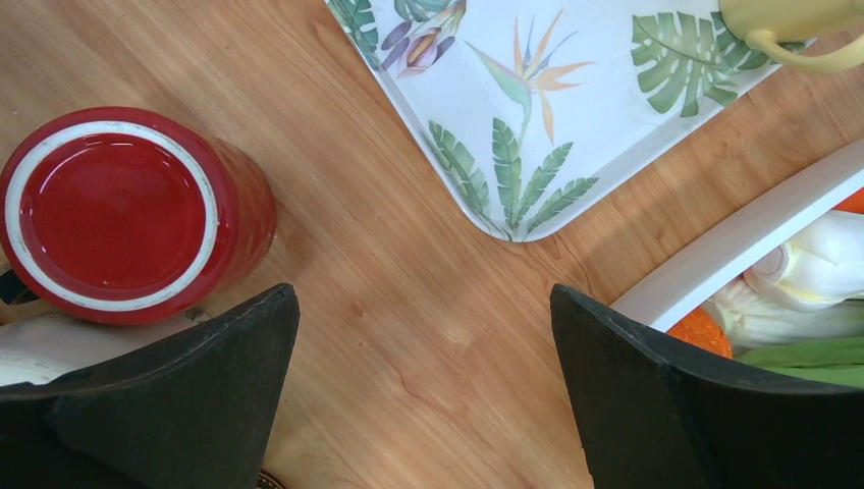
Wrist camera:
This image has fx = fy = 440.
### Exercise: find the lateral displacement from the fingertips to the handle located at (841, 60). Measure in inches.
Right by 8.3 in.

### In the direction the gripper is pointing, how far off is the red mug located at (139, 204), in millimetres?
31 mm.

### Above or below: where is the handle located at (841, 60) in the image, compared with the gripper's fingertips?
Above.

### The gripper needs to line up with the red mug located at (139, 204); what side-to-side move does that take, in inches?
Left by 4.0 in.

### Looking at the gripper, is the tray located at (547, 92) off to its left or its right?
Right.

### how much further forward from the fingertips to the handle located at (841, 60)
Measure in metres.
0.126 m.

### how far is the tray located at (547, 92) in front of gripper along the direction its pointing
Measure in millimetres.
164 mm.

